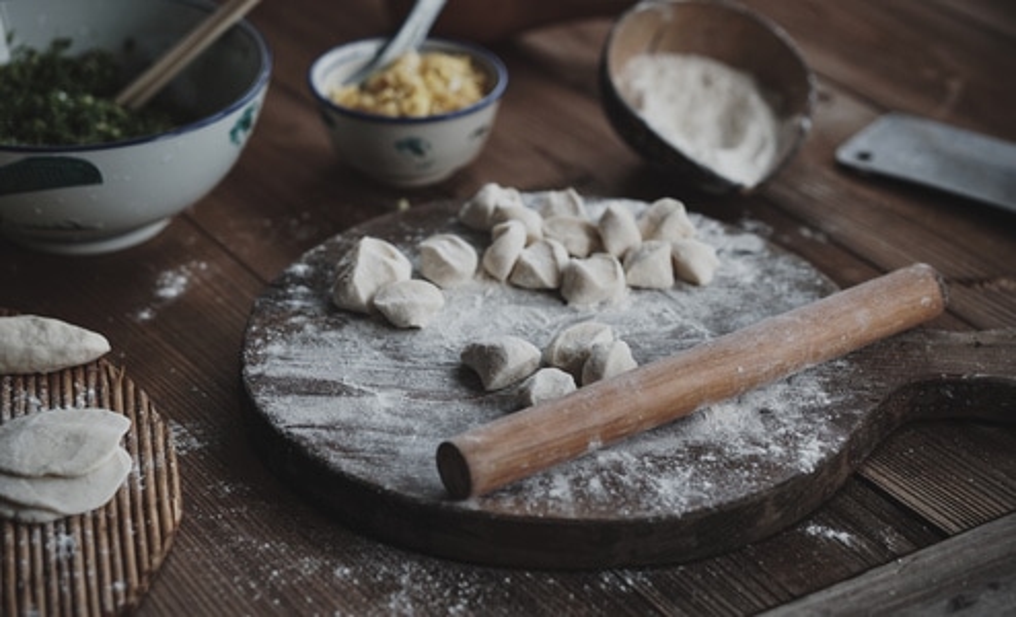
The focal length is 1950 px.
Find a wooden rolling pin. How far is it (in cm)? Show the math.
Location: (687, 383)
Edge pixels: (441, 478), (942, 284)
Size in the image = √((942 − 441)² + (478 − 284)²) = 537 px
Real size ≈ 25.9 cm
Distance = focal length × real size / size in the image = 1950 × 25.9 / 537 = 94.1 cm
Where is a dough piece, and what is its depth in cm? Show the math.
Location: (367, 274)
Edge pixels: (334, 301), (397, 249)
Size in the image = √((397 − 334)² + (301 − 249)²) = 82 px
Real size ≈ 4.3 cm
Distance = focal length × real size / size in the image = 1950 × 4.3 / 82 = 102.3 cm
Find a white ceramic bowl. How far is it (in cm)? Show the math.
Location: (406, 134)
Edge pixels: (321, 110), (488, 130)
Size in the image = √((488 − 321)² + (130 − 110)²) = 168 px
Real size ≈ 10.2 cm
Distance = focal length × real size / size in the image = 1950 × 10.2 / 168 = 118.4 cm
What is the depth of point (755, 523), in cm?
91.6
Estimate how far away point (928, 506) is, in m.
0.954
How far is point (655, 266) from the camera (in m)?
1.045
